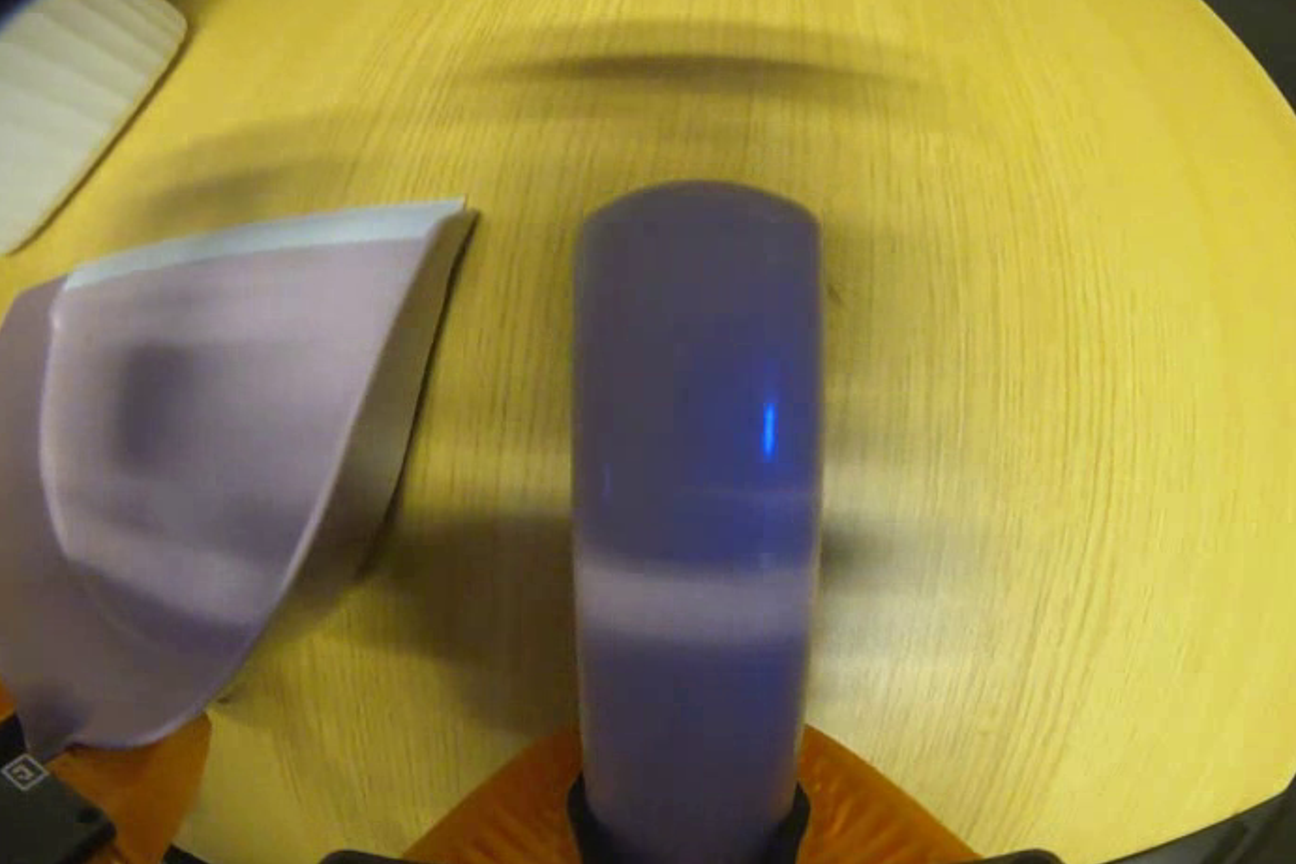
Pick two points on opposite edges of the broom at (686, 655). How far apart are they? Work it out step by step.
Physical size ≈ 3.4 cm
Opposite edges: (578, 655), (809, 655)
Size in pixels = 809 − 578 = 231 px
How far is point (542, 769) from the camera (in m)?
0.11
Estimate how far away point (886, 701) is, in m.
0.14
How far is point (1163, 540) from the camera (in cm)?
12.8
